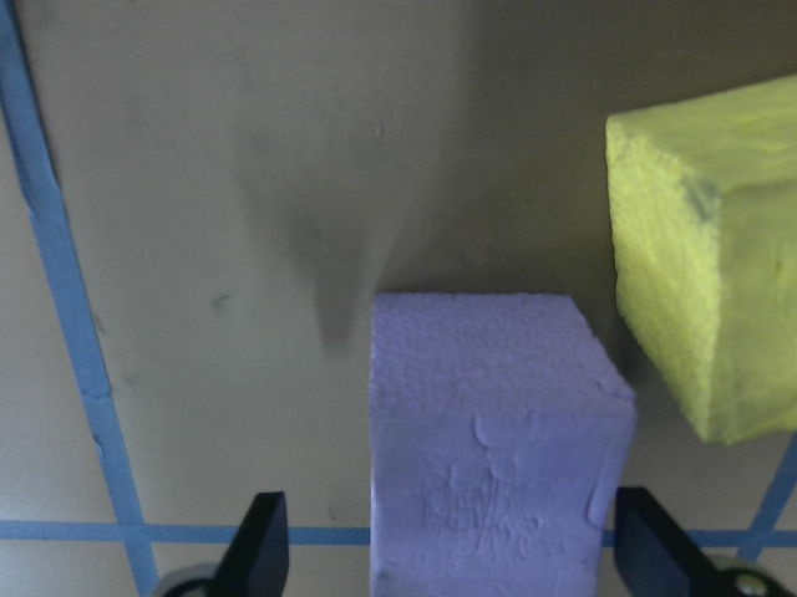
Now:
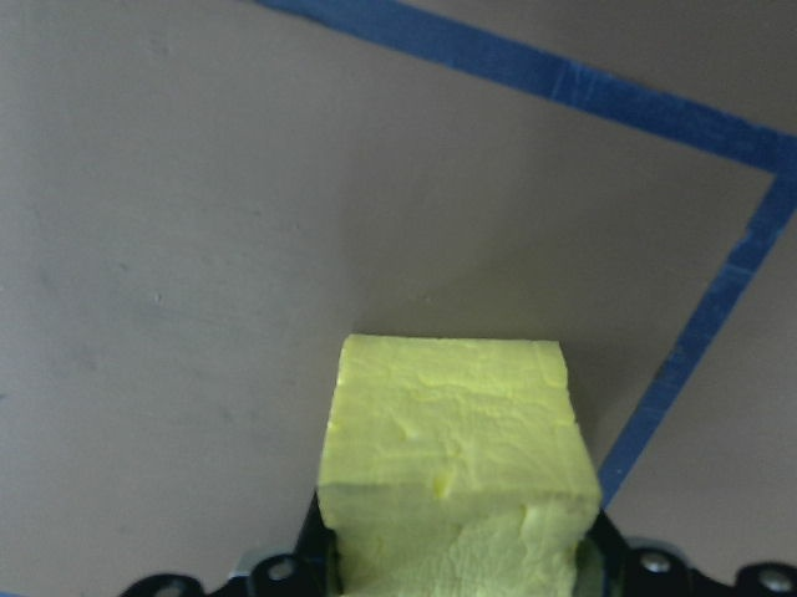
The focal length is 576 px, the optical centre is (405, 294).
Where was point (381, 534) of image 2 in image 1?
[771, 255]
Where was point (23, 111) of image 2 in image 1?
out of view
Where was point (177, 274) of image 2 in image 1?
[398, 95]
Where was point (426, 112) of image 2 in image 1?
out of view
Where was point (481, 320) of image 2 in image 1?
[745, 62]
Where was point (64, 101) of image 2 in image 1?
out of view
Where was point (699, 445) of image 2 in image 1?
out of view
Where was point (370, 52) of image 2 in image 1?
out of view
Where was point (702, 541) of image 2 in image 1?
out of view
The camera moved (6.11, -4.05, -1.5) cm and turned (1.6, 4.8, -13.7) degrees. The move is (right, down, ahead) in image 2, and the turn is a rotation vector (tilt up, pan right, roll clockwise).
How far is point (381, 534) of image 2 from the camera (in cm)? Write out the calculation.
Match in image 1: (771, 255)
Lens distortion: small
Corrected for the turn = (771, 255) rotated by (-1.6, -4.8, 13.7) degrees = (704, 351)
Shift in x = 704 - 381 = 323 px
Pixels from centre = 704 - 405 = 299 px
Depth = (focal length * move right - pixels from centre * move ahead) / shift = (576 * 6.11 - 299 * (-1.5)) / 323 = (3519.36 - (-448.5)) / 323 = 3967.86 / 323 = 12.3 cm
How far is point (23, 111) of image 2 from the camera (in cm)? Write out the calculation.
Match in image 1: out of view, so can't triangulate
Depth by eye ~ 14.1 cm
